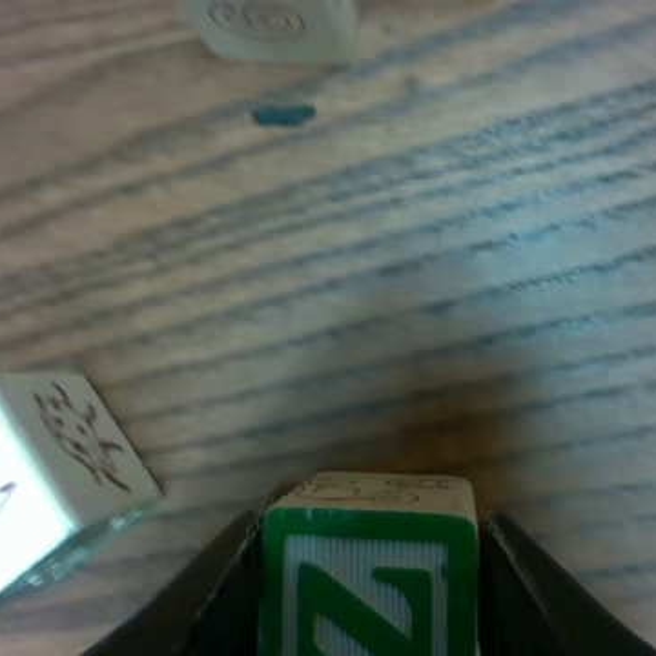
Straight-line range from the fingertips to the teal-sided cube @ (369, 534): 16 millimeters.
